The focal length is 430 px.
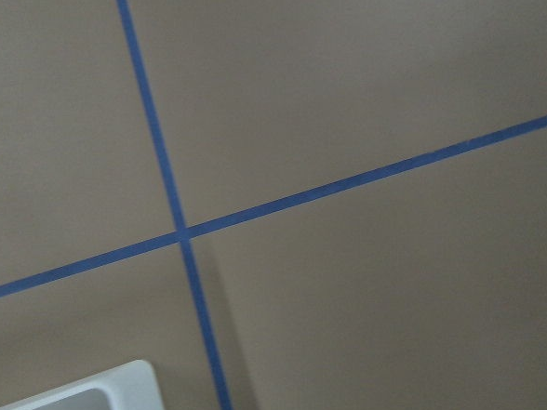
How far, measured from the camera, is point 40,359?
1.228ft

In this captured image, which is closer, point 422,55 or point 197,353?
point 197,353

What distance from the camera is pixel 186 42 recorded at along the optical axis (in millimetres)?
403

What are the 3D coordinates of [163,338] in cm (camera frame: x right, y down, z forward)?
(-9.5, 11.6, 37.5)

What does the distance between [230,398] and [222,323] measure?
6.3 cm

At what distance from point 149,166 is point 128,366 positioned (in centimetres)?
17.4

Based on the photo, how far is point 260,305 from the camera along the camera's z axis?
37.6cm

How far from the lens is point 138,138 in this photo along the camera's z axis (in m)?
0.39

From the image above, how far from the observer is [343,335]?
1.222 feet

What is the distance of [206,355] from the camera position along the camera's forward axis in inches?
14.66

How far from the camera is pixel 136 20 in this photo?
407mm

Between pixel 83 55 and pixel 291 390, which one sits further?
pixel 83 55

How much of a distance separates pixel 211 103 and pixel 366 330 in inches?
9.62

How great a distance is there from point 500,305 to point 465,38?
243 mm

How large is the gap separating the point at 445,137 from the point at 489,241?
0.10 m

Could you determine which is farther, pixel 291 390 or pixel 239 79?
pixel 239 79

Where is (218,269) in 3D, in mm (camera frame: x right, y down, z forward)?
(-49, 56, 380)

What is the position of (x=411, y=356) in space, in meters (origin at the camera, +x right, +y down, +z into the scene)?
(0.117, 0.129, 0.370)

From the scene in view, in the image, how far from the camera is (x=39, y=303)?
0.38 meters

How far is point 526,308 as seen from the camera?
0.37 meters

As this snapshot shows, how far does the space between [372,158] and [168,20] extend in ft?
0.76
